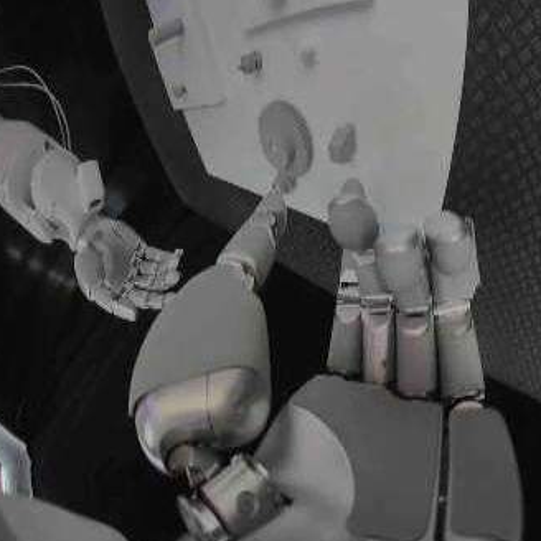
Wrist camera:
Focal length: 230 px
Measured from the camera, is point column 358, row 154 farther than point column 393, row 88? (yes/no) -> yes
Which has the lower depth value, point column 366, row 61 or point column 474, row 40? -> point column 474, row 40
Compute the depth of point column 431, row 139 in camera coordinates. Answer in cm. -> 10.2cm
